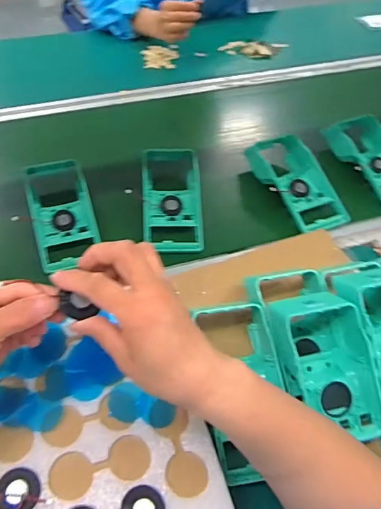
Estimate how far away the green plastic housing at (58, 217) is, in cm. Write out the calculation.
Edges: (49, 162), (74, 267)
Physical size: about 15.2 cm
Size in pixels = sqrt((74 - 49)^2 + (267 - 162)^2) = 108 px
Focal length: about 430 px
Depth = focal length * physical size / size in pixels = 430 * 15.2 / 108 = 60.5 cm
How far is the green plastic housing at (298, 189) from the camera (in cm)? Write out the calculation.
Edges: (271, 138), (327, 230)
Physical size: about 16.6 cm
Size in pixels = sqrt((327 - 271)^2 + (230 - 138)^2) = 108 px
Depth = focal length * physical size / size in pixels = 430 * 16.6 / 108 = 66.1 cm
